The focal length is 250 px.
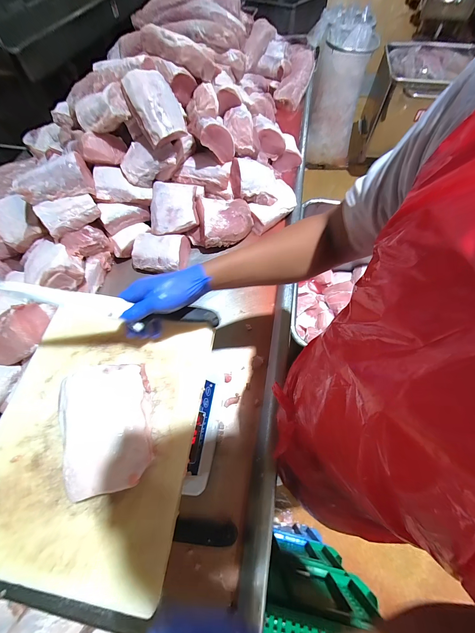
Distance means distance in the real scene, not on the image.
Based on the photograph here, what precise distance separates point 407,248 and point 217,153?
0.693m

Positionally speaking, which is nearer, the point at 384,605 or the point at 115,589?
the point at 115,589

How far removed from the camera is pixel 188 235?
2.437ft

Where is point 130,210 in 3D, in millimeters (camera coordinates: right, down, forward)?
(-317, -314, 728)

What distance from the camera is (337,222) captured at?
0.355 metres

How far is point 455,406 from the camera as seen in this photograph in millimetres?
135

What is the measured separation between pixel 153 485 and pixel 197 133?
0.831m

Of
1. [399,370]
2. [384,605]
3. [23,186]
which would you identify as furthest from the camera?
[384,605]

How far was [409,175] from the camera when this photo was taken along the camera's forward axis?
0.228 metres

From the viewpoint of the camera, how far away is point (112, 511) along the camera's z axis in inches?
12.94

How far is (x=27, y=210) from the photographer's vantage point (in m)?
0.701

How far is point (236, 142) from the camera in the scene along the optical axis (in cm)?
74.2

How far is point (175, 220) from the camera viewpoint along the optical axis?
709 millimetres

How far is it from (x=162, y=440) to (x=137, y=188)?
681 mm

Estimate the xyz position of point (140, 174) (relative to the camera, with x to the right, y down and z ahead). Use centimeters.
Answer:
(-27.2, -40.0, 69.4)

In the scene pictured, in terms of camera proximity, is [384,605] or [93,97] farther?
[384,605]

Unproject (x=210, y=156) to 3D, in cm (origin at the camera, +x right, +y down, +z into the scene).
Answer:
(-8.2, -48.6, 74.8)

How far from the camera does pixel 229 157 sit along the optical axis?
727 millimetres

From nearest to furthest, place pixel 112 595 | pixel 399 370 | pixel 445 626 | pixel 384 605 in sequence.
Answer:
1. pixel 399 370
2. pixel 445 626
3. pixel 112 595
4. pixel 384 605

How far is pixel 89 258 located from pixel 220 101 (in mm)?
628

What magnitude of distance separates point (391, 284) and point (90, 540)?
18.10 inches

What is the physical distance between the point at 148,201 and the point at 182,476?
2.344 ft

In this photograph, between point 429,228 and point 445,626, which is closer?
point 429,228
